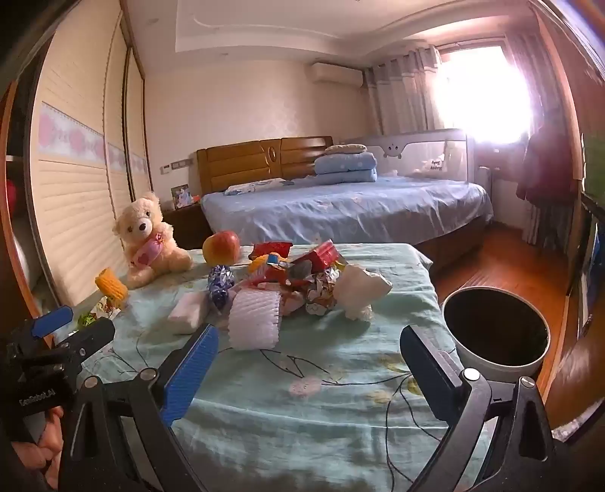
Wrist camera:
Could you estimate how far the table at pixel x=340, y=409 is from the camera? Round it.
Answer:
17 centimeters
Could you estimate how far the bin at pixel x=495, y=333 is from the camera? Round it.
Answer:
32 centimeters
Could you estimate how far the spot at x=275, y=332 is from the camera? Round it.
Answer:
25 centimeters
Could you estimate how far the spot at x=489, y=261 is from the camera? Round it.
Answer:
131 centimeters
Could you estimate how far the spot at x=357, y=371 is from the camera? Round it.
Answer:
21 centimeters
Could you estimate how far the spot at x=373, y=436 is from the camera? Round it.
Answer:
14 centimeters
